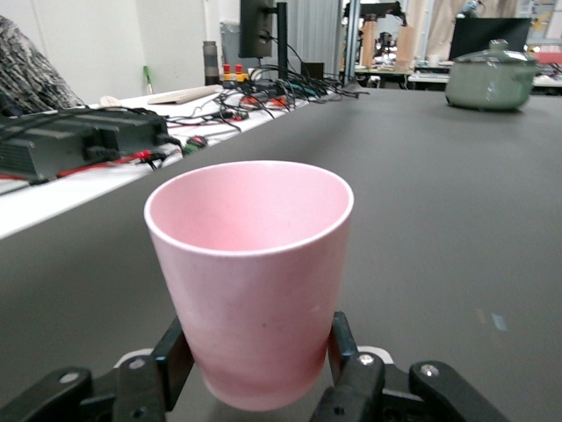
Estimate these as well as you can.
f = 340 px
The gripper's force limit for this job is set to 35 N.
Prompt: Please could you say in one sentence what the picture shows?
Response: The picture shows a pink cup between the fingers of a black gripper over a dark grey table, with a green pot and a cluttered workspace behind it.

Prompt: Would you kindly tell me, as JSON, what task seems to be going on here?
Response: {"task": "grasping or moving a cup", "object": "pink cup", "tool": "black two-fingered gripper"}

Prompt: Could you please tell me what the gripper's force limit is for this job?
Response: It is 35 N.

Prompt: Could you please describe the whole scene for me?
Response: A pink cup is held between the black fingers of a gripper above a dark grey table. A green lidded pot sits towards the back right, and a white surface on the left holds black boxes and a tangle of cables. More desks, a monitor and other equipment can be seen in the background.

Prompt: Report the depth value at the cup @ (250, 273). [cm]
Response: Seen from the camera, the cup @ (250, 273) lies at a depth of 8.9cm.

